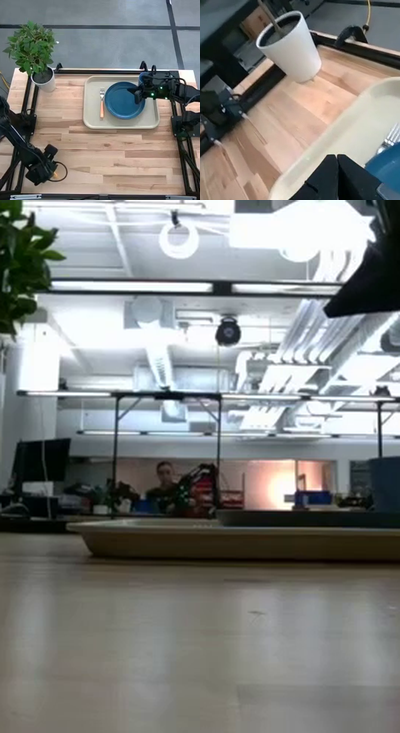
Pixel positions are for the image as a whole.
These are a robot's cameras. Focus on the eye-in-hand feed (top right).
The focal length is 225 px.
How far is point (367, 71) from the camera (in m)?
0.508
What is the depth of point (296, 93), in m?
0.593
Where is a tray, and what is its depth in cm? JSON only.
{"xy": [369, 124], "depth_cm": 41.8}
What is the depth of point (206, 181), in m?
0.560
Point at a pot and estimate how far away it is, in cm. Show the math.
Pixel: (290, 47)
Edges: (278, 65), (309, 30)
Apparent size = sqrt((309 - 278)^2 + (65 - 30)^2) = 47 px
Real size ≈ 11.3 cm
Depth = focal length * real size / apparent size = 225 * 11.3 / 47 = 54.1 cm
